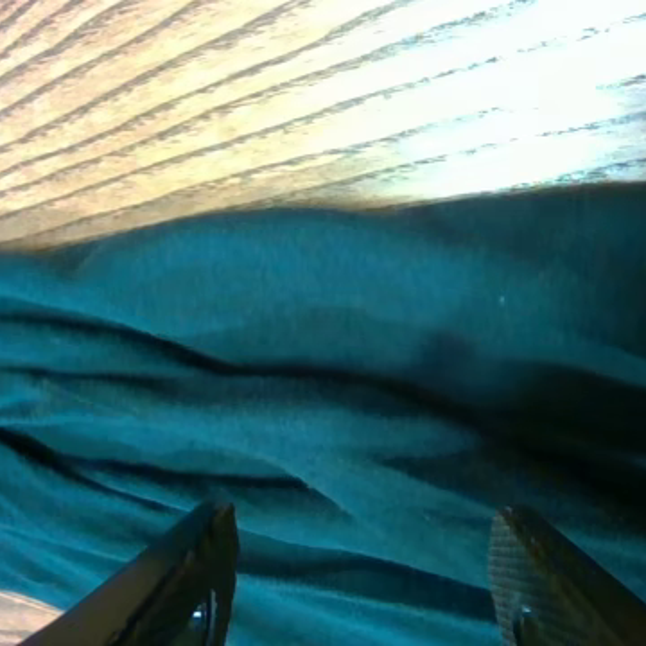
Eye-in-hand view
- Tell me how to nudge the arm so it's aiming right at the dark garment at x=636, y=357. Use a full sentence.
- The horizontal and vertical correction to target the dark garment is 6 cm to the right and 1 cm up.
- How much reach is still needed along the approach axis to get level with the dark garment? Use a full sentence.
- In the pointing direction, the distance still to close between the jaws and the dark garment is 4 cm.
